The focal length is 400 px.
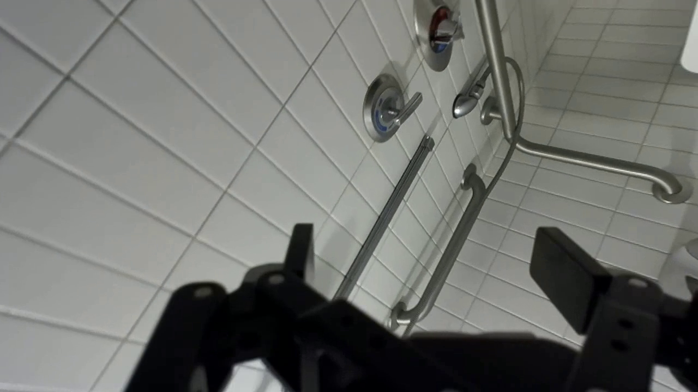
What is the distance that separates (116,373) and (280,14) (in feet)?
1.667

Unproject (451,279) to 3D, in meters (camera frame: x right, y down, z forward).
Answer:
(0.290, 0.238, 1.135)

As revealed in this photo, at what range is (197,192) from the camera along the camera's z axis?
20.29 inches

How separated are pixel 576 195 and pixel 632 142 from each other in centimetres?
21.6

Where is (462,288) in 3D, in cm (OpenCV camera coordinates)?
(31.4, 25.9, 111.1)

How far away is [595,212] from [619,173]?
115 millimetres

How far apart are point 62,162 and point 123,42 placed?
13.3cm

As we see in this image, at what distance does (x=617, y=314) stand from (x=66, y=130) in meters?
0.455

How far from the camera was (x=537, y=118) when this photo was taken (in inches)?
49.97

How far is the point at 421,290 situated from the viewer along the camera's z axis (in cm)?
112.6

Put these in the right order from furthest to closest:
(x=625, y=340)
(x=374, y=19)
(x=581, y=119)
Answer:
(x=581, y=119)
(x=374, y=19)
(x=625, y=340)

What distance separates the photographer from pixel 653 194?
1.025 m

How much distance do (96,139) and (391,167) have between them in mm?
555

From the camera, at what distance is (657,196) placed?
1010 millimetres

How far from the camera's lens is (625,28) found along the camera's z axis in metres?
1.289

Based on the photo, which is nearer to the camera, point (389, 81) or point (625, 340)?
point (625, 340)

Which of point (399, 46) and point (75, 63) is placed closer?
point (75, 63)

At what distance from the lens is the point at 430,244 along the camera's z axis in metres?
1.095

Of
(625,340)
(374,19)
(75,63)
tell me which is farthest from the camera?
(374,19)

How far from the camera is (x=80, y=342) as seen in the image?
1.507ft

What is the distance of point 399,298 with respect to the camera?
3.453 ft

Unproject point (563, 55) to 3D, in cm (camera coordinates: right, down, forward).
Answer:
(71.9, -47.4, 134.5)

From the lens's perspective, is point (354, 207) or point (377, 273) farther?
point (377, 273)
